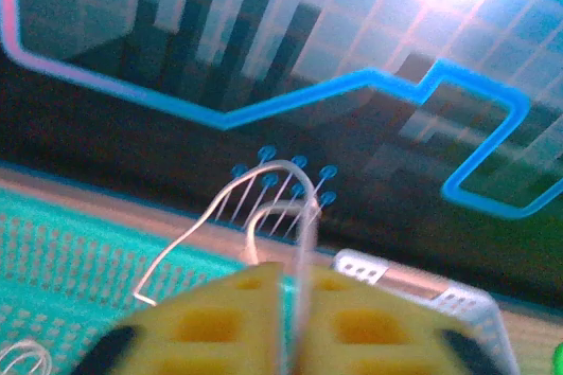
the teal basket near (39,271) range from camera - 36.0 cm.
the teal basket L/R of the jaws - Left.
